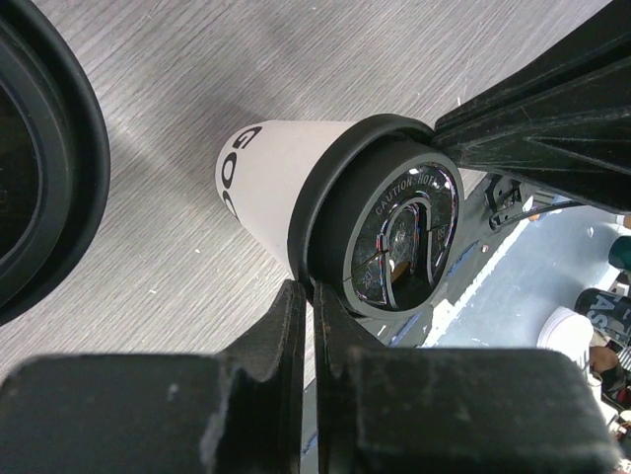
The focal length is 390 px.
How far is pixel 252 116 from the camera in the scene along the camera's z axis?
228 millimetres

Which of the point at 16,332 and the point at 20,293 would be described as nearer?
the point at 20,293

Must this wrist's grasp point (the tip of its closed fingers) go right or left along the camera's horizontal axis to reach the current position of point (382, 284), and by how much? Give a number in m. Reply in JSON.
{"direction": "right", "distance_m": 0.029}

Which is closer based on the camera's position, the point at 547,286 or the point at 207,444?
the point at 207,444

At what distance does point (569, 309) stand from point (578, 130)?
64.7 cm

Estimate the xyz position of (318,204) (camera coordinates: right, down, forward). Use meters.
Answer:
(0.001, -0.012, 0.132)

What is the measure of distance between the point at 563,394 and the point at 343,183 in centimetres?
10.9

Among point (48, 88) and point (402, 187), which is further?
point (402, 187)

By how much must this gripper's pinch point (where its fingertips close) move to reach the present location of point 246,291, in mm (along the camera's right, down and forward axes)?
(-45, 18, 118)

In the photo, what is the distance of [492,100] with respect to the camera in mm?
142

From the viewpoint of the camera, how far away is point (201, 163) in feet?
0.719

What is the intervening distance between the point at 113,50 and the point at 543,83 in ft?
0.591

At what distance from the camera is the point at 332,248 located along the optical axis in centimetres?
13.4

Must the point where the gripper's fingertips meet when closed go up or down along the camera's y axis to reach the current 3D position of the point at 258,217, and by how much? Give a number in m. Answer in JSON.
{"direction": "up", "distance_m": 0.027}

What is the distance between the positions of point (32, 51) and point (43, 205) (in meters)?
0.031

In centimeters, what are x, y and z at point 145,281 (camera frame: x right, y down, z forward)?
(-9.9, 2.5, 22.3)

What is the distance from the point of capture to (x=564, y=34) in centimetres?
39.4

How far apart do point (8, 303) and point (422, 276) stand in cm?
14.2

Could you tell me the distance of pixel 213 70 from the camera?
8.10 inches

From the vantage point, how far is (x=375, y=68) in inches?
10.55

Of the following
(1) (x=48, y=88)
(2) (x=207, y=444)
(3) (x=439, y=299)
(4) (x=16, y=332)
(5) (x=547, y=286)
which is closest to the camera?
(2) (x=207, y=444)

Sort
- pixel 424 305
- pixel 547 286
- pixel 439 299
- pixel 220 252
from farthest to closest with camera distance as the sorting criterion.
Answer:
pixel 547 286
pixel 439 299
pixel 220 252
pixel 424 305

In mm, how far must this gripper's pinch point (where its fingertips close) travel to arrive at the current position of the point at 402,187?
52

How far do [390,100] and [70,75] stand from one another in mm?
240

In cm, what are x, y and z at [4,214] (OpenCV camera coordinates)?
(-6.2, -0.5, 7.6)

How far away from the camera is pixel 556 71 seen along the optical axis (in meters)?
0.124

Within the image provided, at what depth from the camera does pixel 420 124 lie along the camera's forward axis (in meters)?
0.151
